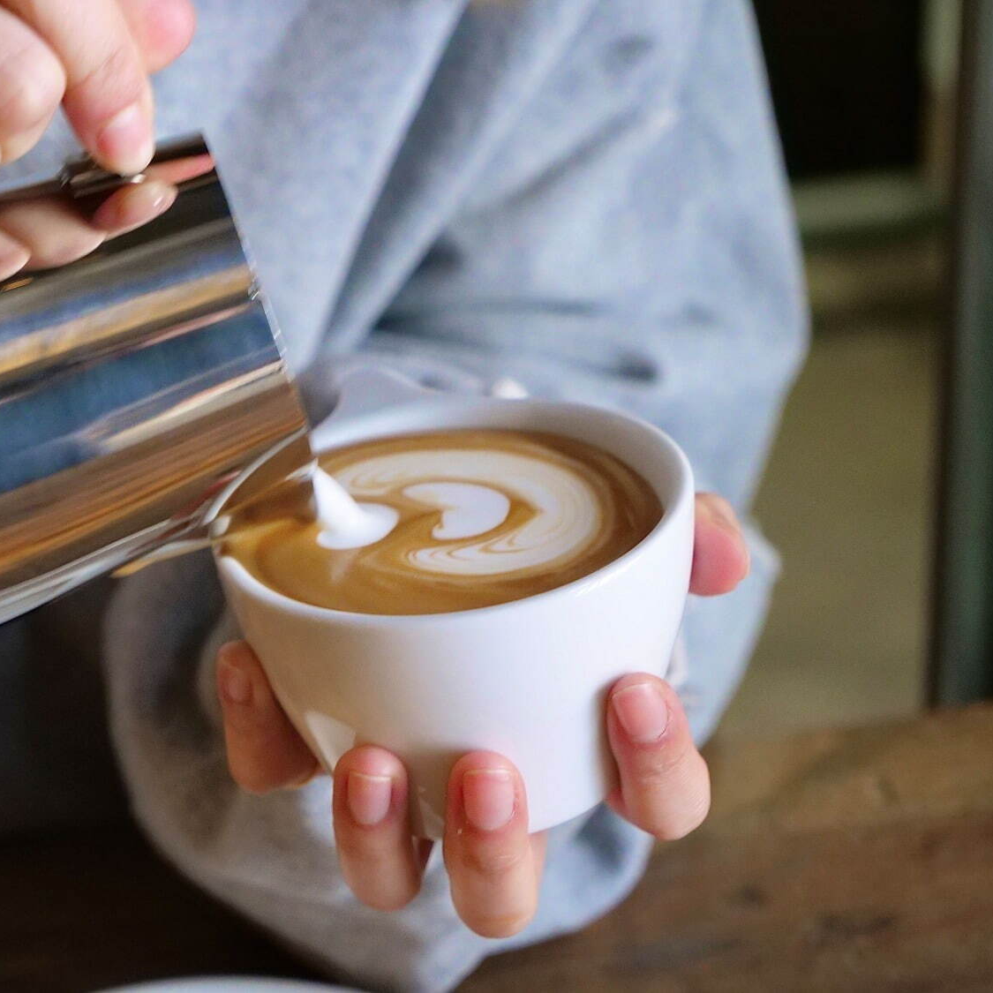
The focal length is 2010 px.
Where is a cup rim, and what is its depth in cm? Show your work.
Pixel: (507, 605)
Edge pixels: (233, 582), (686, 458)
Apparent span = sqrt((686 - 233)^2 + (582 - 458)^2) = 470 px
Real span: about 9.6 cm
Depth = focal length * real span / apparent span = 2010 * 9.6 / 470 = 41.1 cm
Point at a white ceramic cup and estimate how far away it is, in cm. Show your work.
Pixel: (488, 648)
Edge pixels: (302, 731), (691, 508)
Apparent span = sqrt((691 - 302)^2 + (731 - 508)^2) = 448 px
Real span: about 9.0 cm
Depth = focal length * real span / apparent span = 2010 * 9.0 / 448 = 40.4 cm
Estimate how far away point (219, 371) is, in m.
0.412
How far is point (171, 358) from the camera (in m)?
0.410
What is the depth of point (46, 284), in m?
0.412
